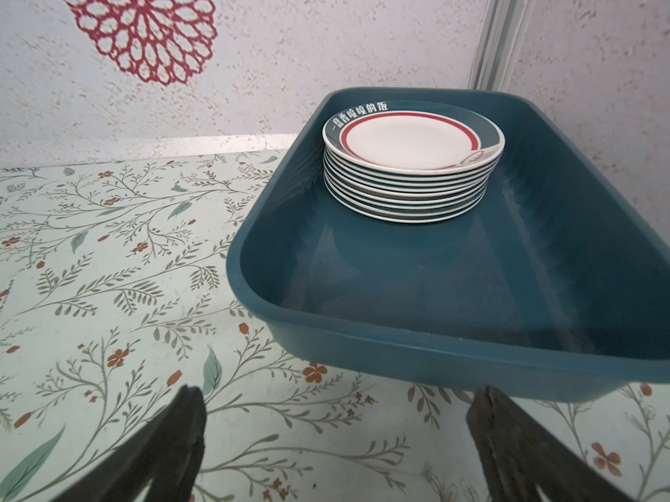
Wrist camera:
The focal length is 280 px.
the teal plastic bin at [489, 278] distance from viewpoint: 22.9 centimeters
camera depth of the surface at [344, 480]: 14.9 centimeters
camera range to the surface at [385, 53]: 40.0 centimeters
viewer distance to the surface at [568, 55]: 29.6 centimeters
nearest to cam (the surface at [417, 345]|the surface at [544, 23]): the surface at [417, 345]
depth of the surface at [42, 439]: 17.1 centimeters
